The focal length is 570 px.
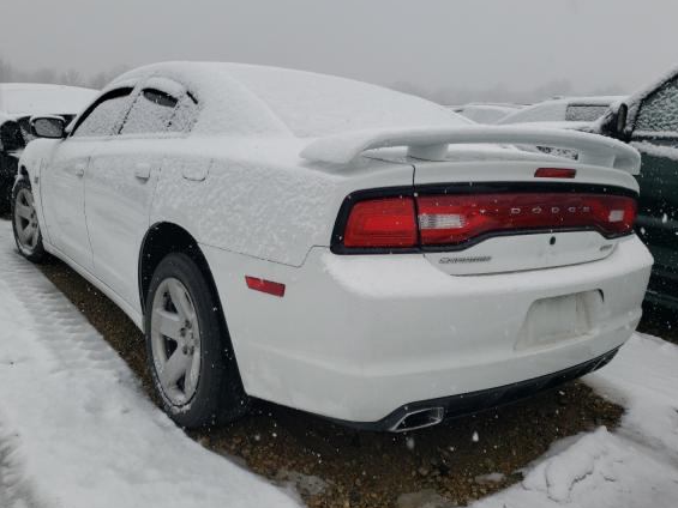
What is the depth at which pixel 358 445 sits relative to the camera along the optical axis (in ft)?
7.15

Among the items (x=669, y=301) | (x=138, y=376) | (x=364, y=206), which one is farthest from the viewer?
(x=669, y=301)

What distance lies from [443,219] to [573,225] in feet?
1.84

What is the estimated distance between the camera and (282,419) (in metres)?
2.34

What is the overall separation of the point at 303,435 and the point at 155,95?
5.75 ft

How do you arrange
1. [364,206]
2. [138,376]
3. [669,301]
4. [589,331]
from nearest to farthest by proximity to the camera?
[364,206] → [589,331] → [138,376] → [669,301]

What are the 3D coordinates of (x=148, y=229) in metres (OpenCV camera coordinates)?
(-0.78, -0.10, 2.32)

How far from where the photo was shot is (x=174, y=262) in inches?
84.2

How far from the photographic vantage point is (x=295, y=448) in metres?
2.14

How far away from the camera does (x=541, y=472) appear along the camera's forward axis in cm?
204

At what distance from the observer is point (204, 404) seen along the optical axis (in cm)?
205

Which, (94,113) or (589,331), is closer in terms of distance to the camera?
(589,331)

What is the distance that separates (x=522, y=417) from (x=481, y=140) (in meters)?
1.35

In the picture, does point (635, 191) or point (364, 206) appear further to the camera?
point (635, 191)

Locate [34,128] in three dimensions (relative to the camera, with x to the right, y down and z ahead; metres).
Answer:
(-1.98, -0.82, 3.68)

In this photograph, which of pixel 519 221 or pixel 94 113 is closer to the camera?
pixel 519 221

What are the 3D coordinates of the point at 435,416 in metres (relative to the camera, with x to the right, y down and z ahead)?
(0.28, 0.48, 1.67)

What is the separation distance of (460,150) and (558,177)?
341mm

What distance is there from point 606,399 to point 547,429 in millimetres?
485

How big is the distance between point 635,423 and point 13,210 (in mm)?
4535

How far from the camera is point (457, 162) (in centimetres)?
165

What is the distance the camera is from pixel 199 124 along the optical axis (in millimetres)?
2288

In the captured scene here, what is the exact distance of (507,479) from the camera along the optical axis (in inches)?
78.8
